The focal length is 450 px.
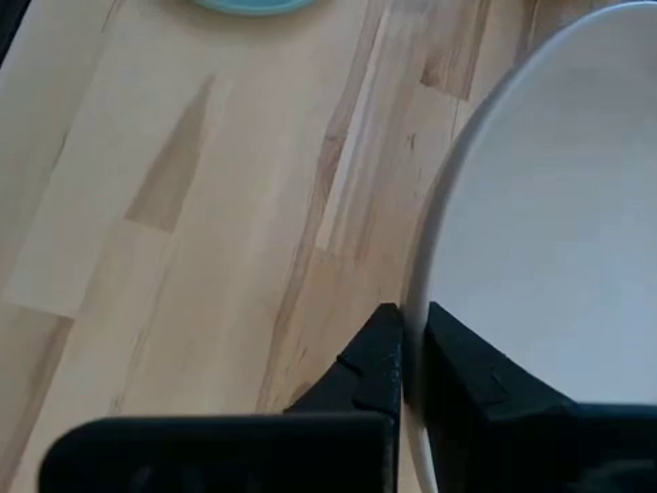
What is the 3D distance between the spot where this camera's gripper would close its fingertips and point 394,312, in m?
0.01

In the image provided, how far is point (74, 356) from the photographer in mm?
294

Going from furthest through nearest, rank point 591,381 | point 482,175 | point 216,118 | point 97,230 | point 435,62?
point 435,62 → point 216,118 → point 97,230 → point 591,381 → point 482,175

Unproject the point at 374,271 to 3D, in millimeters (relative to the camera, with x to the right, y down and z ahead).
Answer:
(35, 19, 332)

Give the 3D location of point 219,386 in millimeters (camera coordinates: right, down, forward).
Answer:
(-72, 94, 305)

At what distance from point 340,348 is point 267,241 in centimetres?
9.3

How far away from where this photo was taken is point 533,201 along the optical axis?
0.12 metres

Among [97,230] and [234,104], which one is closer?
[97,230]

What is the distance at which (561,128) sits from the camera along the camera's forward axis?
5.03 inches

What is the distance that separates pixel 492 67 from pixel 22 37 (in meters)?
0.35

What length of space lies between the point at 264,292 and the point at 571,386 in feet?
0.72

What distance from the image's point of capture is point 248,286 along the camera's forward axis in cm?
31.6

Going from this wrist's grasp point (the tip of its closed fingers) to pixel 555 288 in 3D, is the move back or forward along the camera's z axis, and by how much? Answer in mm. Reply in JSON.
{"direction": "forward", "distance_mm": 23}

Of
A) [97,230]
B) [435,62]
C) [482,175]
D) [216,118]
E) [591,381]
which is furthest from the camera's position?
[435,62]

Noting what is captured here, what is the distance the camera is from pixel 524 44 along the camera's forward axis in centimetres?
37.6

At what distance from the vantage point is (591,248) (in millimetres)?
136

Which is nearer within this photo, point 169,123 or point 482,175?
point 482,175

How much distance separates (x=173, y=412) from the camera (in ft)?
0.98

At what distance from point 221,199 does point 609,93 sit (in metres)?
0.25

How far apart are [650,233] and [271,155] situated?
0.25 meters

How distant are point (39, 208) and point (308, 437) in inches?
12.80

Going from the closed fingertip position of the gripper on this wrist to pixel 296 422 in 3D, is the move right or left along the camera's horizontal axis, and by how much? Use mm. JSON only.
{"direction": "left", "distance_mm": 23}

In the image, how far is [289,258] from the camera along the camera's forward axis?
0.32m

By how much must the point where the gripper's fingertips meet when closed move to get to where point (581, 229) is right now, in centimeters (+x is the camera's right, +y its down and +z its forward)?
(6.0, -2.4, 2.6)

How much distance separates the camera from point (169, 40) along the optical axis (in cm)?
32.7

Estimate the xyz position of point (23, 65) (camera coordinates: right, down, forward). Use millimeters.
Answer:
(-200, -120, 309)

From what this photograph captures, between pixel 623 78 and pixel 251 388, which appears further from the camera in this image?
pixel 251 388
